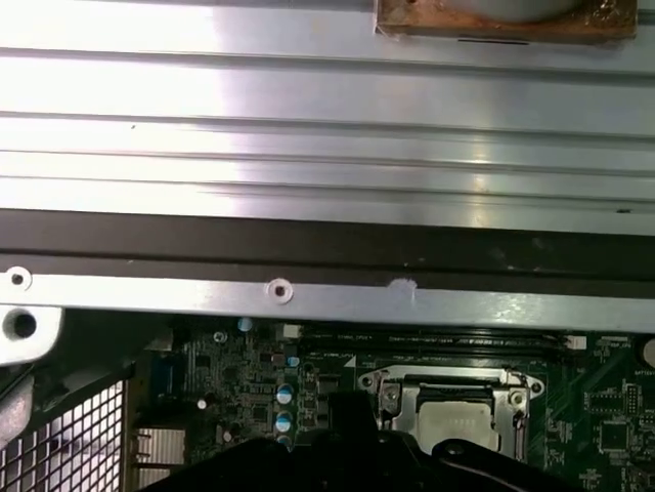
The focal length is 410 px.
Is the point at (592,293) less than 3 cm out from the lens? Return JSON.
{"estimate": false}
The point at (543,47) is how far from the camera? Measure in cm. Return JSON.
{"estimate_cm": 25.1}
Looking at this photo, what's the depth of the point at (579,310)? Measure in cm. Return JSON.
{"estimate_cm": 7.6}
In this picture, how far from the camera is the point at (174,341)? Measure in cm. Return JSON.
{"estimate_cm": 20.3}
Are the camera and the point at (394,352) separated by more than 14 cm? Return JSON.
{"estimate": true}
